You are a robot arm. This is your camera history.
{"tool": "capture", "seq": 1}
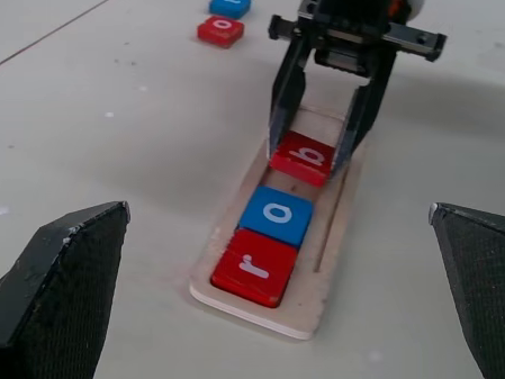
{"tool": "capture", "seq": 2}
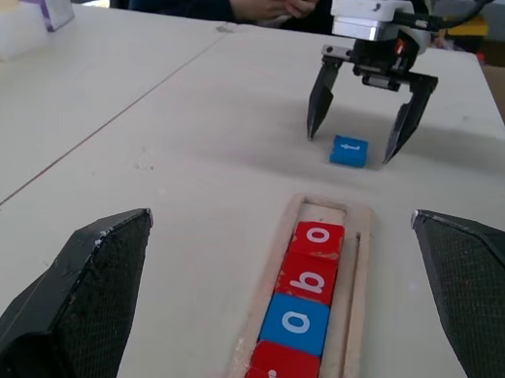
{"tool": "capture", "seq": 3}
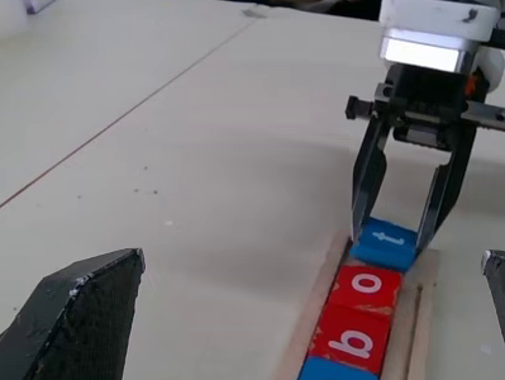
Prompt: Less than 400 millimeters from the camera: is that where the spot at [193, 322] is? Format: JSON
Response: {"estimate": true}

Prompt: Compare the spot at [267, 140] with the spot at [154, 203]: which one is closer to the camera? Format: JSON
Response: {"estimate": "spot at [154, 203]"}

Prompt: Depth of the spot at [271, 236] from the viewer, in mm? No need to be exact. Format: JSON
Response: {"estimate_mm": 287}

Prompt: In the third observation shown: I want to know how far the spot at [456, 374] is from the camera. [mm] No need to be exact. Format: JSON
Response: {"estimate_mm": 212}

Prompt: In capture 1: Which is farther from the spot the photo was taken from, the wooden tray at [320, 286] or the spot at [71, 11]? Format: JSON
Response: {"estimate": "spot at [71, 11]"}

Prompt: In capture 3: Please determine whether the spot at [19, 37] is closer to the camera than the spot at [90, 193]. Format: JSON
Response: {"estimate": false}

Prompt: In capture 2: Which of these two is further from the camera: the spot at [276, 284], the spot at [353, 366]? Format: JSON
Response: {"estimate": "spot at [276, 284]"}

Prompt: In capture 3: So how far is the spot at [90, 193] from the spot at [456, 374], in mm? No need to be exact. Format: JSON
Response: {"estimate_mm": 232}

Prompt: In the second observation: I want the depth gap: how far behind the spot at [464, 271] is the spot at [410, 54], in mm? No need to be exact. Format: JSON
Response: {"estimate_mm": 236}

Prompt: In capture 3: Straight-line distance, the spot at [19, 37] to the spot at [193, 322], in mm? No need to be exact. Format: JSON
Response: {"estimate_mm": 447}

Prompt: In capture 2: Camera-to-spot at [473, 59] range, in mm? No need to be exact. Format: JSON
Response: {"estimate_mm": 618}

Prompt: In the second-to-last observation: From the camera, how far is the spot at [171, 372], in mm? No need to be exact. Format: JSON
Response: {"estimate_mm": 179}

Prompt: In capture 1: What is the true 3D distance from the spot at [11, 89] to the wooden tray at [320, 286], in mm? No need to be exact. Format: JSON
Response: {"estimate_mm": 227}

